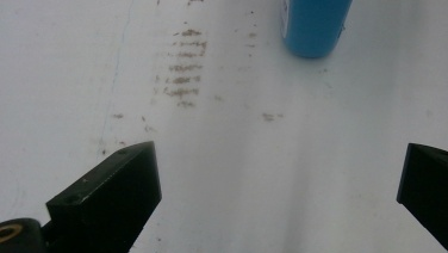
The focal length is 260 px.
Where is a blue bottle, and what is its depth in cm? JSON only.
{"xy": [312, 18], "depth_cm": 17.2}
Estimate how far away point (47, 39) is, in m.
0.239
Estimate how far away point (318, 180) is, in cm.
19.5
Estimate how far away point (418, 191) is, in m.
0.083
